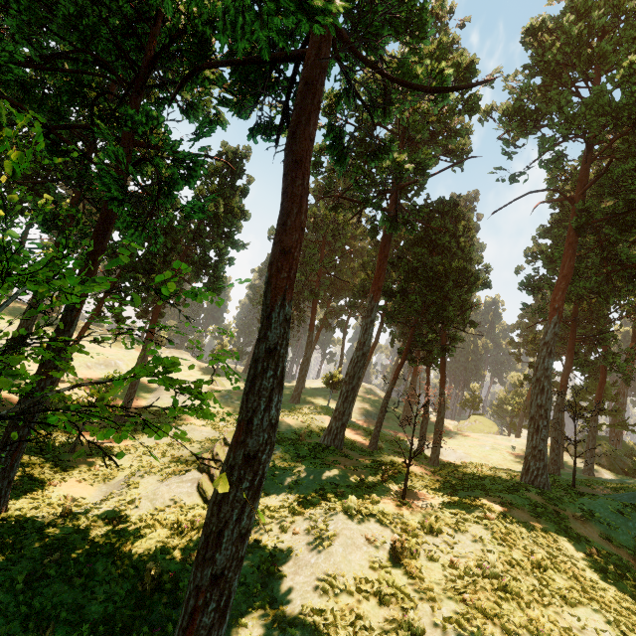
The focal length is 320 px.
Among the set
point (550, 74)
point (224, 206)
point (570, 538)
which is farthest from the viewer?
point (224, 206)

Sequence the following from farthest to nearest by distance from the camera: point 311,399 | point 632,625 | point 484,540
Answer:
point 311,399 → point 484,540 → point 632,625

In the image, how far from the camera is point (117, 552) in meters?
10.5

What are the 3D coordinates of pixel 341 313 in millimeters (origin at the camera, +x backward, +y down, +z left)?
(-61469, -864, -4514)

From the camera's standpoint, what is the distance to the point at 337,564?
10023mm

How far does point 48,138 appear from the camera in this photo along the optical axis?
54.8 ft

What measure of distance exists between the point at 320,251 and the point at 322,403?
2394 centimetres

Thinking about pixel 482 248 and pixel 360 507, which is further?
pixel 482 248

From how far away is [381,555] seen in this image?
10.7 meters

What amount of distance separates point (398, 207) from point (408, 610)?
30697mm

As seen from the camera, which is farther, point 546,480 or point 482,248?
point 482,248

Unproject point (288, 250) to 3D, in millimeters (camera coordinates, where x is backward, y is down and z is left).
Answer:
(-6938, -1463, 640)

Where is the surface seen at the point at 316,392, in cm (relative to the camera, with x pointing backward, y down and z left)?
(-5550, 1292, 26)

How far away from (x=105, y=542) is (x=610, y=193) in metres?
31.9

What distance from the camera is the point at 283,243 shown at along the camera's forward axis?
694cm

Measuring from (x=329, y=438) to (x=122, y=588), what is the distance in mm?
13118

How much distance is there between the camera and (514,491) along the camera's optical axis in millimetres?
16547

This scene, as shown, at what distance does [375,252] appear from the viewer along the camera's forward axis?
4244 cm

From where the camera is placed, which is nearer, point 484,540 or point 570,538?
point 484,540

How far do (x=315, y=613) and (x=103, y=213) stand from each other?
17.4 meters

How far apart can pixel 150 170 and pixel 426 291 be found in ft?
82.6

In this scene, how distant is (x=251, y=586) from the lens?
9.41 metres

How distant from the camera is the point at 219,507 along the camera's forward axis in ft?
20.1
